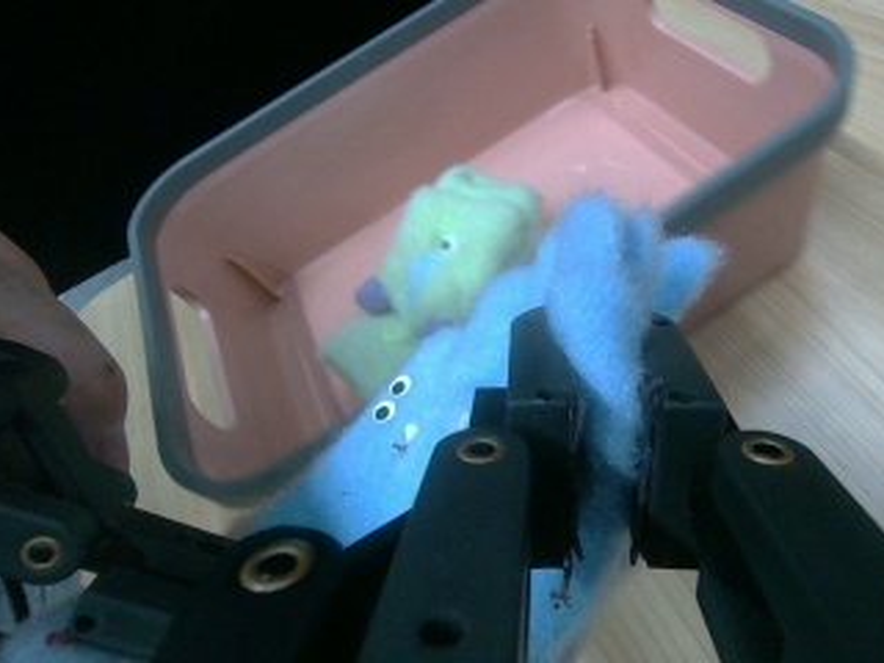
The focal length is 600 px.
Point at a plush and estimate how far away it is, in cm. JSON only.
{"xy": [471, 225], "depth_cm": 25.5}
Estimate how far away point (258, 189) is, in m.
0.308
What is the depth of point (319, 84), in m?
0.292
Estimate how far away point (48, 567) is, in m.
0.088
